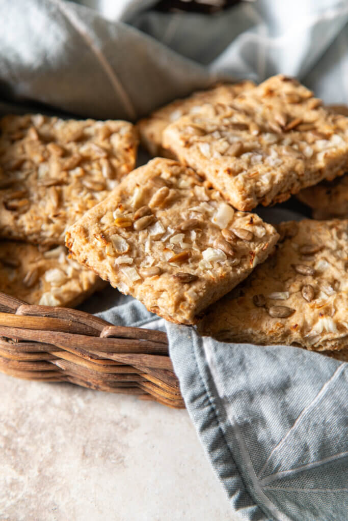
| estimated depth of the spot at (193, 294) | 26 cm |
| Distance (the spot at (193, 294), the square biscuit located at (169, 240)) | 3 cm |
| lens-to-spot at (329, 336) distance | 27 cm |
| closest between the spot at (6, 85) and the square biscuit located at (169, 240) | the square biscuit located at (169, 240) |
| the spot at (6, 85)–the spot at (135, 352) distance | 15 cm |
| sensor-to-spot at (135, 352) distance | 26 cm |
